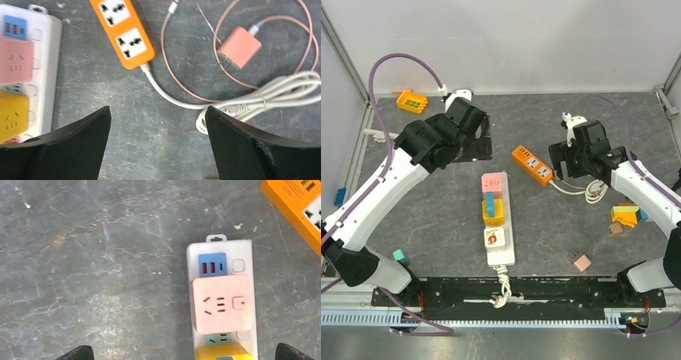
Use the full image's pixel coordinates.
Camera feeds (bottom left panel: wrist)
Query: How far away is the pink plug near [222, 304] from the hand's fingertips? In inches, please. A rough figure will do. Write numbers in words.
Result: seven inches
